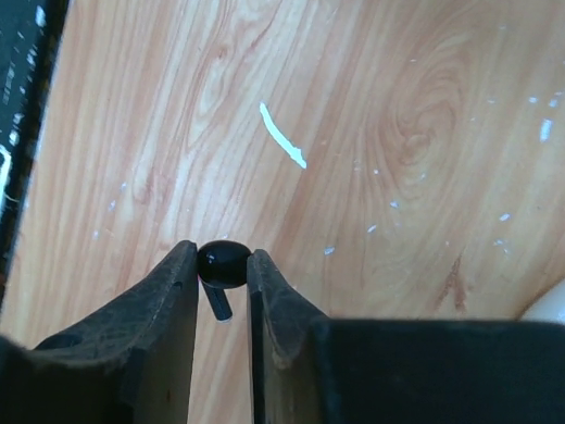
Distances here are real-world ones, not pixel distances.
Question: How distant is the spot at pixel <228, 360> from the spot at pixel <89, 198>?
Answer: Straight line: 0.102 m.

Question: depth of the spot at pixel <229, 82>
Answer: About 0.201 m.

Question: Give me the range from the camera to the spot at pixel <520, 251>.
Answer: It's about 0.205 m away.

